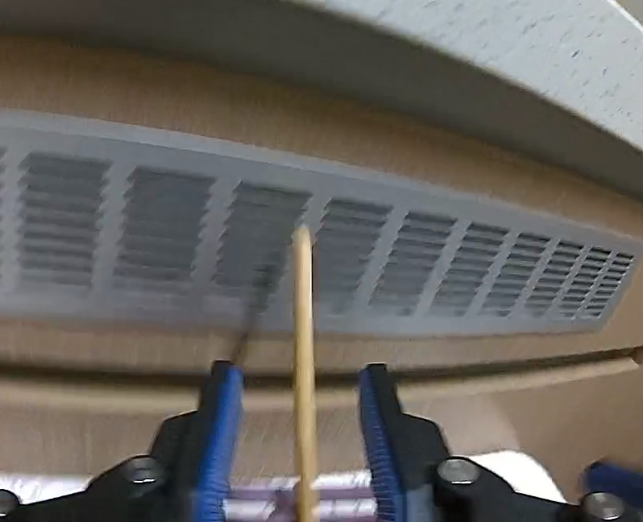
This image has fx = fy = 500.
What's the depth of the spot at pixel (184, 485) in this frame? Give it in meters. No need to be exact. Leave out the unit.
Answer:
0.08
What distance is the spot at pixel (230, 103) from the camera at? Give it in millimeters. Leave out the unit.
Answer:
147
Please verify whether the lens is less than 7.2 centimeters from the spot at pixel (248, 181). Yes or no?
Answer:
no
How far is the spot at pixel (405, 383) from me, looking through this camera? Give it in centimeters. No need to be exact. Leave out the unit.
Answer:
29
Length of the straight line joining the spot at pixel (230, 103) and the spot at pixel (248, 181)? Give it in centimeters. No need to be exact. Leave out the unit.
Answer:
3
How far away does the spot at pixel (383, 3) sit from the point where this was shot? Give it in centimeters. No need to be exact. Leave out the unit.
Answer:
12
